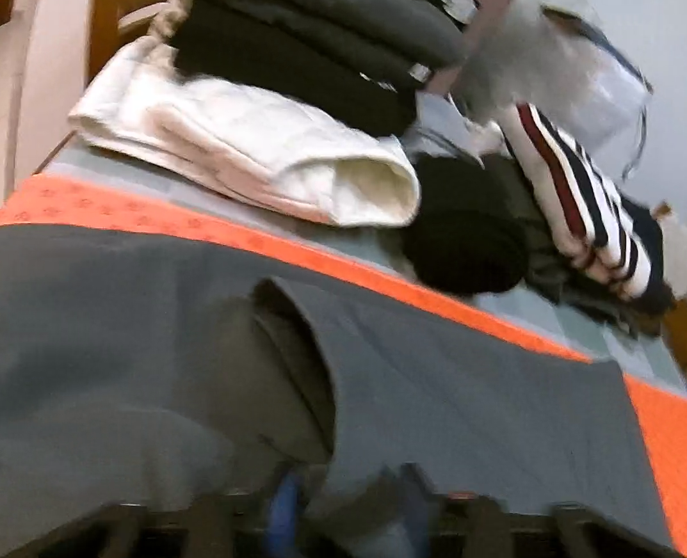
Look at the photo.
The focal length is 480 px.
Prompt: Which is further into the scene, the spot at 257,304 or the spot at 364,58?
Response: the spot at 364,58

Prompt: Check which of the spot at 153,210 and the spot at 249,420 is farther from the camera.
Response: the spot at 153,210

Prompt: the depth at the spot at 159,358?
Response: 21.1 cm

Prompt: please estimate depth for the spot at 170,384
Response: 20.3 cm

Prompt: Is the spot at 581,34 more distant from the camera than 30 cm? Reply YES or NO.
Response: YES

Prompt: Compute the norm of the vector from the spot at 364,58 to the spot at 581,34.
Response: 47.3 cm

